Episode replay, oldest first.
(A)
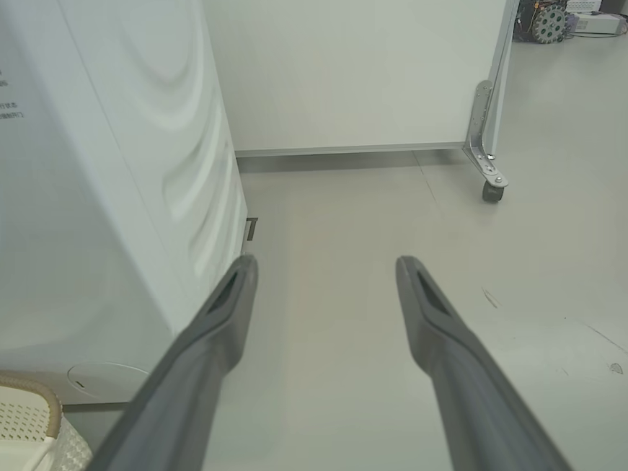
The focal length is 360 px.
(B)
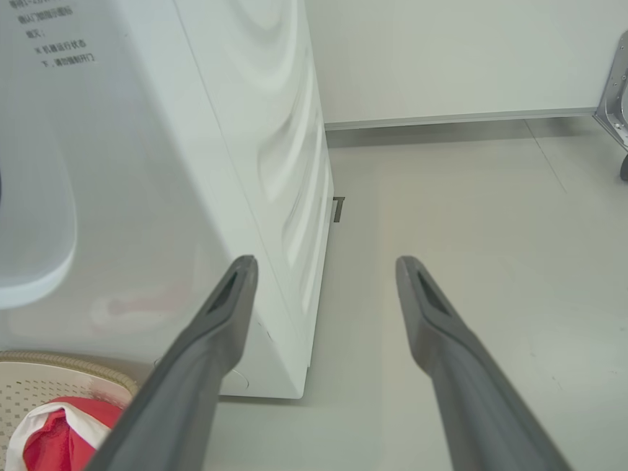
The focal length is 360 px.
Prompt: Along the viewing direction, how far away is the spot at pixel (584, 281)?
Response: Roughly 21.8 in.

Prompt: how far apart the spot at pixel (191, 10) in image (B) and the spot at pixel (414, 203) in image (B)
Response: Roughly 24.2 in.

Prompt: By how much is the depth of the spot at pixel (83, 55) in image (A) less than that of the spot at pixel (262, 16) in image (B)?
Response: 4.3 in.

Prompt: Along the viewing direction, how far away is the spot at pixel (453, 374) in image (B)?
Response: Roughly 2.8 in.

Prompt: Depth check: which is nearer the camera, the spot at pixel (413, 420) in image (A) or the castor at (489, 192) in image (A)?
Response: The spot at pixel (413, 420) in image (A).

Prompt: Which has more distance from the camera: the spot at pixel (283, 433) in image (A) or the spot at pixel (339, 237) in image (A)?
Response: The spot at pixel (339, 237) in image (A).

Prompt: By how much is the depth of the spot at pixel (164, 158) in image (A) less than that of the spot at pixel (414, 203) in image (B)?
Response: 14.1 in.

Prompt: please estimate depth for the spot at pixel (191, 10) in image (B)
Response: Roughly 9.0 in.

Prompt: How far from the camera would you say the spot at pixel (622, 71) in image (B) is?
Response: Roughly 28.7 in.

